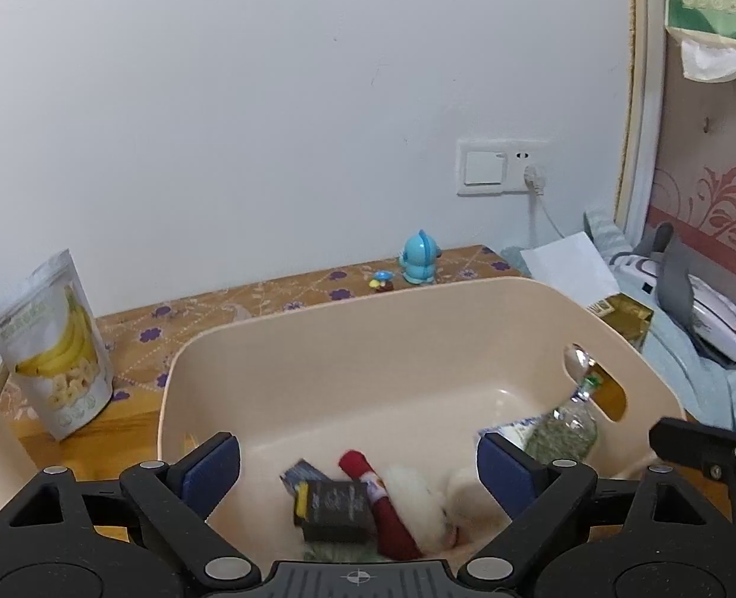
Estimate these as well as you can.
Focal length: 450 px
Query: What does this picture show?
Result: A gripper is held over a beige plastic bin with assorted small items in it, on a table with a patterned cover against a white wall.
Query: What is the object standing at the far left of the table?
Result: It is a packet with bananas pictured on the front.
Query: What distance separates the beige bin @ (361, 325) from the camera? I need it in millimetres. Just the number.
Result: 329
Query: Let me know whether the red-and-white plush toy @ (409, 503) is farther from the camera than 100 millimeters. (Y/N)
Result: Y
Query: Pixel (412, 9) closer than pixel (213, 544)? (Y/N)
Result: N
